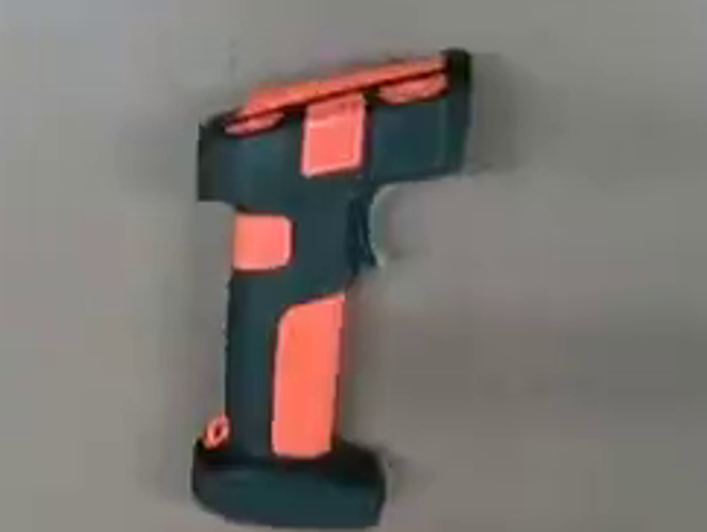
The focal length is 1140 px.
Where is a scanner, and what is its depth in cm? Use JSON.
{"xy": [302, 282], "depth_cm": 42.8}
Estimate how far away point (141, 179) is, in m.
0.456
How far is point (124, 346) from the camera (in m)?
0.473
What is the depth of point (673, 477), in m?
0.477
